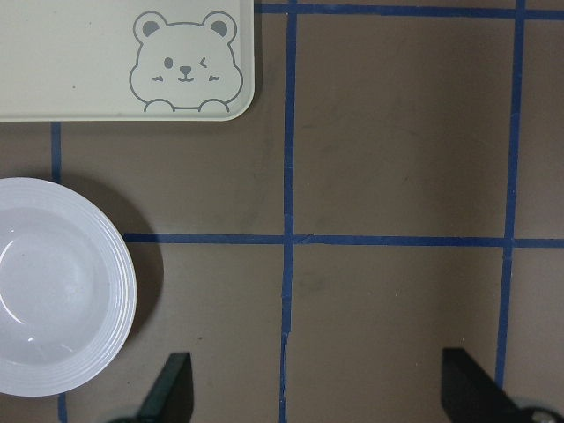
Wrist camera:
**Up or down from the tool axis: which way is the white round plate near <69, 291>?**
down

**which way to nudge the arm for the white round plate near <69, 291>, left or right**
left

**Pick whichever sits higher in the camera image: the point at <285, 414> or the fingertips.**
the fingertips

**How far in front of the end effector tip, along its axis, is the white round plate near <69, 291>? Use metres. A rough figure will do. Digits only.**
0.26

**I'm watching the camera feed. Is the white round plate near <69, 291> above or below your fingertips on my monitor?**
above

